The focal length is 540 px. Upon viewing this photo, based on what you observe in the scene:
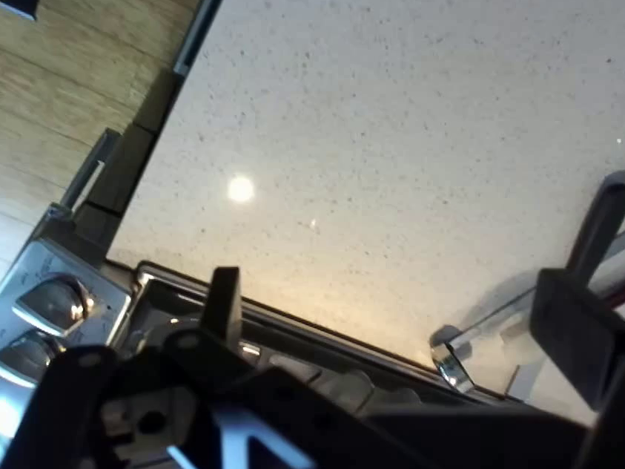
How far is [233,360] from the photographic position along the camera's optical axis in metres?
0.106

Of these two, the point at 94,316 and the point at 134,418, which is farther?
the point at 94,316

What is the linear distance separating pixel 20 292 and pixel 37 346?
5.8cm

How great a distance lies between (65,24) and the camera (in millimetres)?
1264

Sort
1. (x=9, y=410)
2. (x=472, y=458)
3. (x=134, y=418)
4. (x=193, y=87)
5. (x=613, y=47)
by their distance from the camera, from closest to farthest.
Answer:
(x=472, y=458) < (x=134, y=418) < (x=193, y=87) < (x=613, y=47) < (x=9, y=410)

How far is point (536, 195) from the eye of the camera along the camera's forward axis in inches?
21.13

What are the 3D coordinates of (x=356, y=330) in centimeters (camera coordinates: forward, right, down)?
(58.2, 4.6, 10.2)

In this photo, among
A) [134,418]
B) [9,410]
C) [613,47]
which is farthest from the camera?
[9,410]

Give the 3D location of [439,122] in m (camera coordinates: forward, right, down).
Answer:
(0.485, 0.111, -0.098)

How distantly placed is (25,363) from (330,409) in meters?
0.526

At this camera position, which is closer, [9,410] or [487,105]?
[487,105]

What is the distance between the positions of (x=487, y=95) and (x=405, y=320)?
9.58 inches

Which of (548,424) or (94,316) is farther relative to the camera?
(94,316)

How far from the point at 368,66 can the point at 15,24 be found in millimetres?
1143

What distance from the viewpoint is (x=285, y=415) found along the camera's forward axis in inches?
3.39

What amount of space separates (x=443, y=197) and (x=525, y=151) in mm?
83

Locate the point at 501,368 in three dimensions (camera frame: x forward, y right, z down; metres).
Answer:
(0.638, 0.215, 0.153)

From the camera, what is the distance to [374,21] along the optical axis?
0.435 m

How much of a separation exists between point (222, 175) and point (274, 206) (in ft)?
0.186

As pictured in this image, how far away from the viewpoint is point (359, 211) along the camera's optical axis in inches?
20.27

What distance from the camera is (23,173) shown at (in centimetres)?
141.4

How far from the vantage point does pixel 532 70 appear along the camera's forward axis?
0.475 metres

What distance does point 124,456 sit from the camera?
111 millimetres
